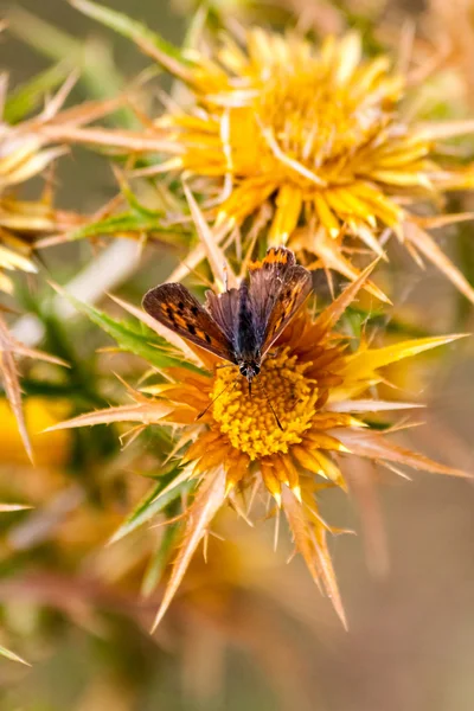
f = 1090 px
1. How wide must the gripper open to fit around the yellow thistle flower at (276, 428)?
6 centimeters.
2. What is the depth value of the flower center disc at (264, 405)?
16 centimeters.
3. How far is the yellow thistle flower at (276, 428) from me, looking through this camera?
16 centimeters.
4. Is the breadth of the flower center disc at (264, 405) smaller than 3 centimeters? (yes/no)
Yes.
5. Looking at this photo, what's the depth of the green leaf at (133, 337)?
17 centimeters.
